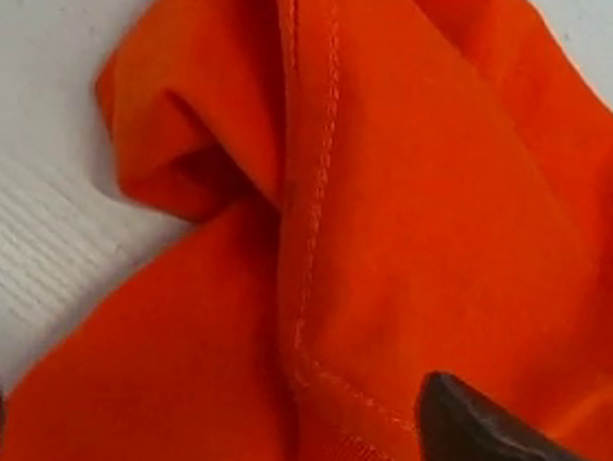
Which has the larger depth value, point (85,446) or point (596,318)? point (596,318)
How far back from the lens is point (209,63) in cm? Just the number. 19.2
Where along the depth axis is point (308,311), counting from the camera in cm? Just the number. 18.5
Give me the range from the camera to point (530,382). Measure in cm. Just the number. 21.1
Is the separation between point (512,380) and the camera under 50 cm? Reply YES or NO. YES.
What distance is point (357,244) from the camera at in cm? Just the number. 18.7
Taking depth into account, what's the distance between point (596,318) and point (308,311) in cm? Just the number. 8.7
